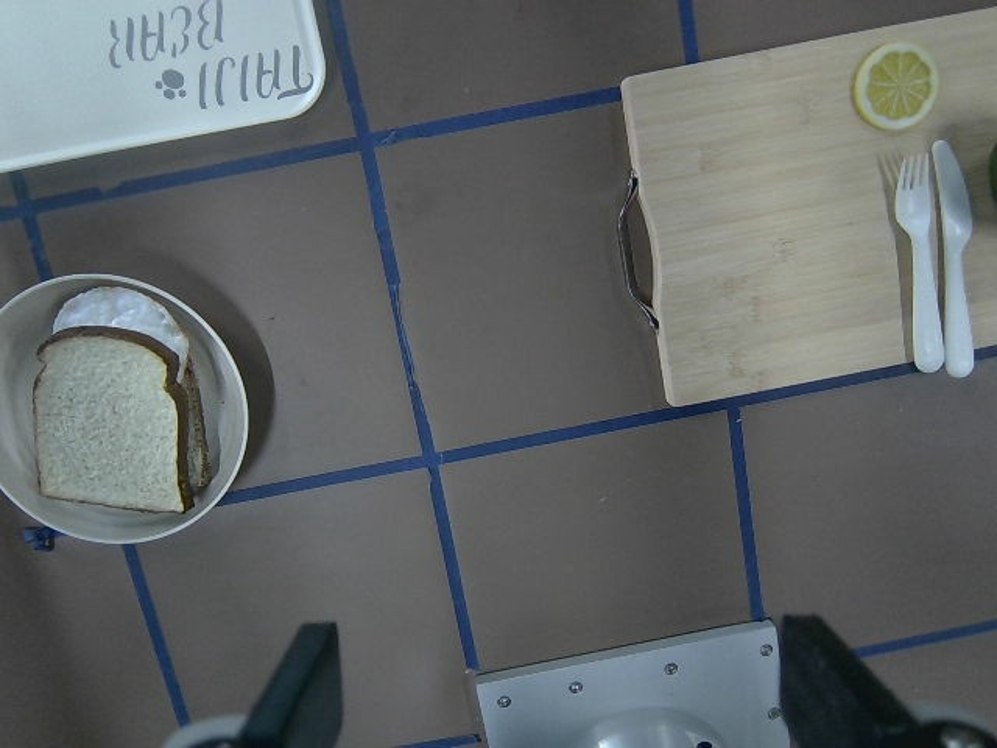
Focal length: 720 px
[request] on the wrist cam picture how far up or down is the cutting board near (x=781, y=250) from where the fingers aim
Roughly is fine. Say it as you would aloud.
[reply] eleven centimetres up
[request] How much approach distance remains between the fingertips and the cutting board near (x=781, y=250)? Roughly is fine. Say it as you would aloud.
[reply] thirty-eight centimetres
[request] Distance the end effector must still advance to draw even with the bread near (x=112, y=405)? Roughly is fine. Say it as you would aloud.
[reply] thirty-four centimetres
